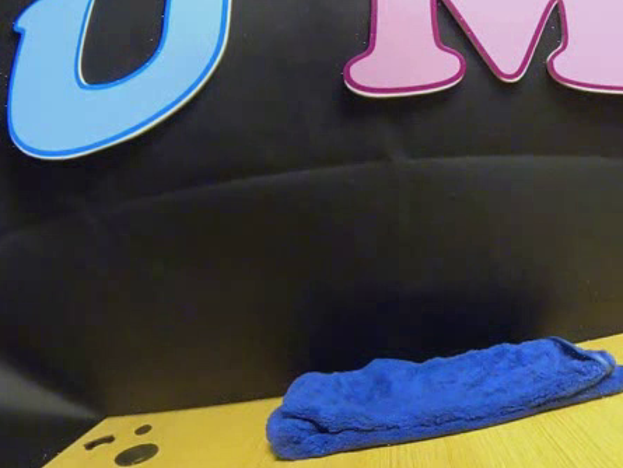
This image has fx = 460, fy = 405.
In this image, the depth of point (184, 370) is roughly 51.8 cm.
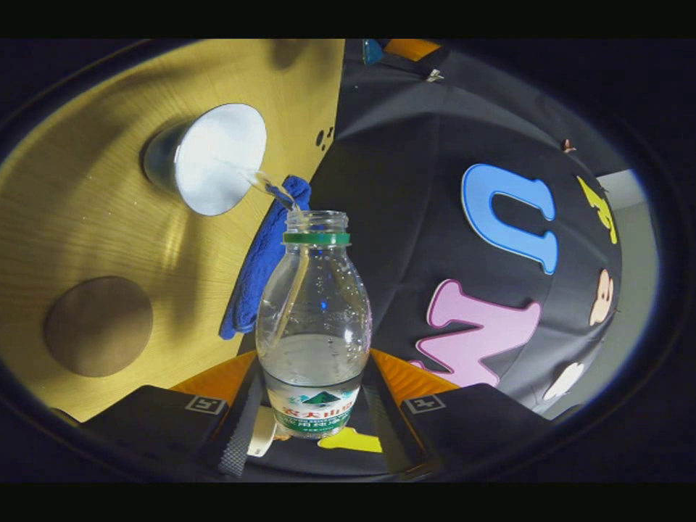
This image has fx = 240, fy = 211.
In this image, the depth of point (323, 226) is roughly 9.9 cm.
